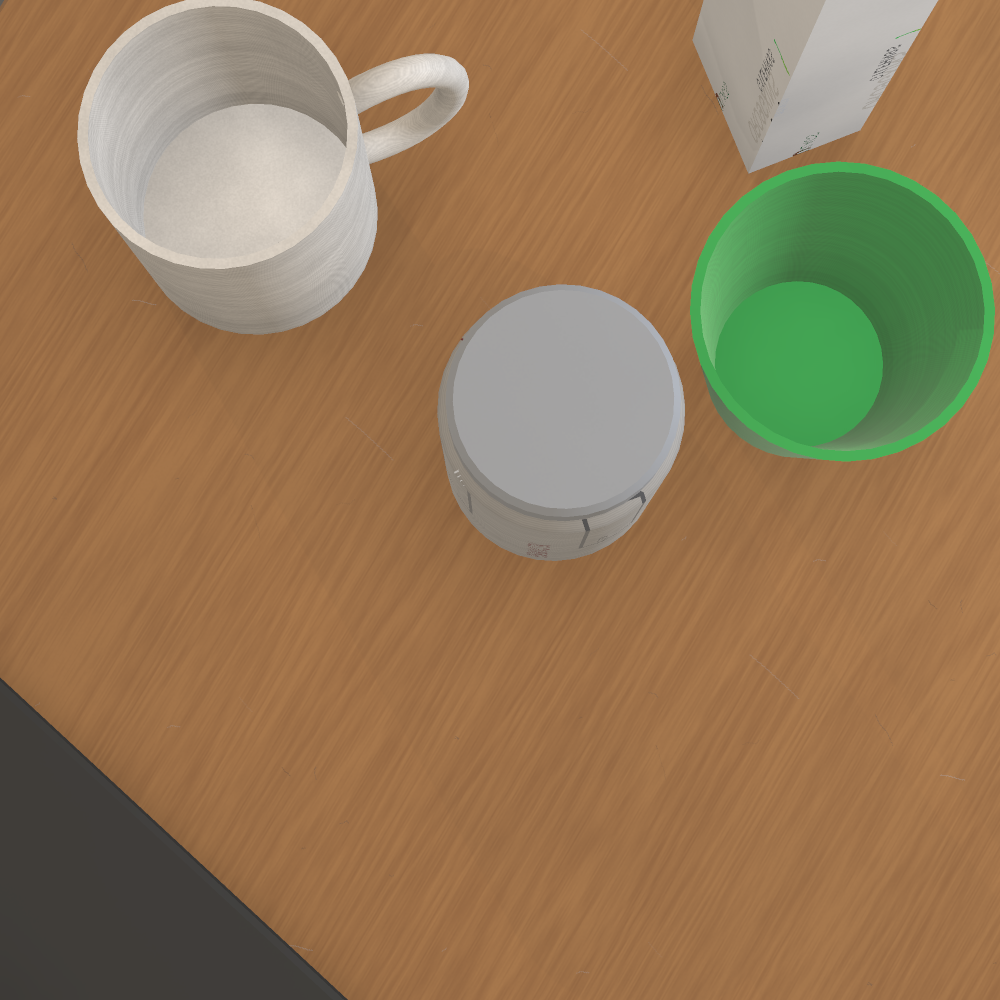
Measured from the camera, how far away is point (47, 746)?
2.116 ft

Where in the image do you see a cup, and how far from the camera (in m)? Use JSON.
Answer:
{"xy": [840, 313], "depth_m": 0.667}

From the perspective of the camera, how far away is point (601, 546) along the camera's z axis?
2.112ft

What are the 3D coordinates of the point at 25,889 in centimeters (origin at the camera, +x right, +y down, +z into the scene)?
(-14.9, 12.2, 64.0)

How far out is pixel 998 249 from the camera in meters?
0.674

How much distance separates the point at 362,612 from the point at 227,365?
0.304ft

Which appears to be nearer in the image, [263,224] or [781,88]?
[781,88]

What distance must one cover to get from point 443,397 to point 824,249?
14.7cm

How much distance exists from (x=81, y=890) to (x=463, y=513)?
0.557 ft

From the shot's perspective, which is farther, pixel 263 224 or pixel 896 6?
pixel 263 224

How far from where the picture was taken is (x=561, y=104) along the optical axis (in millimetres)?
679

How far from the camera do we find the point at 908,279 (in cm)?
62.6

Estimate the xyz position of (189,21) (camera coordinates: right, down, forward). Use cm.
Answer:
(-9.0, -13.9, 59.3)

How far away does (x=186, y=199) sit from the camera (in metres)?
0.671

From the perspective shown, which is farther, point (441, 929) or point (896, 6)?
point (441, 929)

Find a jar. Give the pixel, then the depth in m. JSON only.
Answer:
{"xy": [559, 420], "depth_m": 0.550}

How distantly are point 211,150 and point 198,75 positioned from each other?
0.040 metres

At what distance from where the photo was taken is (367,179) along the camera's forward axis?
62.4 cm

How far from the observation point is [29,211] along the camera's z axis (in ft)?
2.214
